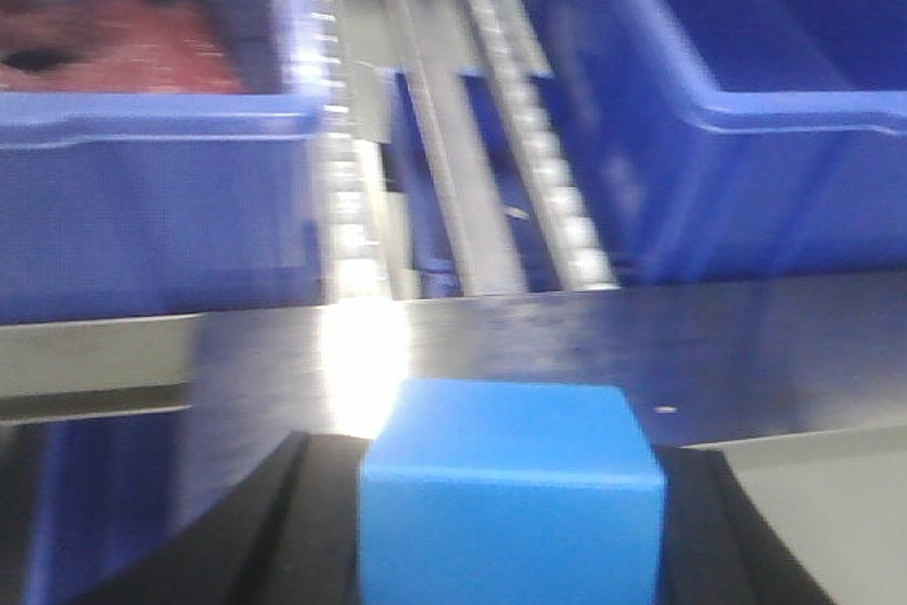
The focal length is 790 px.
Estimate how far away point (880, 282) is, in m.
0.559
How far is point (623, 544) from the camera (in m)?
0.092
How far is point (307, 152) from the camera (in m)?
0.405
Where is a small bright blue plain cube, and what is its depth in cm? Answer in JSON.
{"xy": [509, 538], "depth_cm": 9.2}
